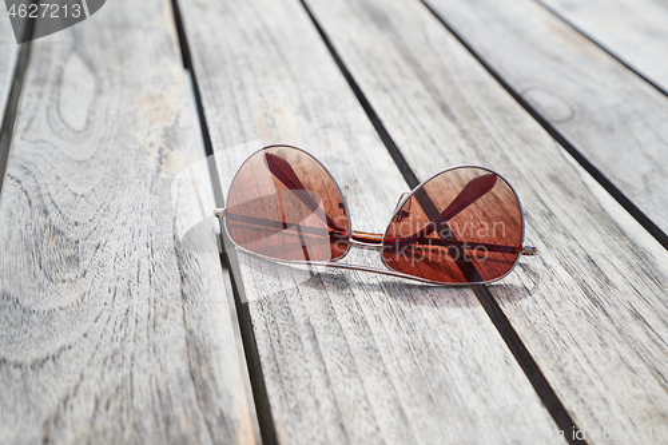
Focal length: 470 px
Judging by eye, point (613, 279) is 21cm from the camera.
Point (206, 140) and the metal sunglass frame differ in depth, and the closer of them is the metal sunglass frame.
The straight-line distance between point (468, 345) and point (206, 140) is 18cm.
From the viewpoint of this photo, the brown tinted lens at (457, 229) is 20cm away.
The vector from the sunglasses at (412, 239) to the brown tinted lens at (457, 229) has a length of 2cm.
Relative to the camera, the sunglasses sit at a depth of 20cm.
Point (523, 283) lies at roughly 20cm from the camera.
The camera is separated from point (468, 345) by 18cm.
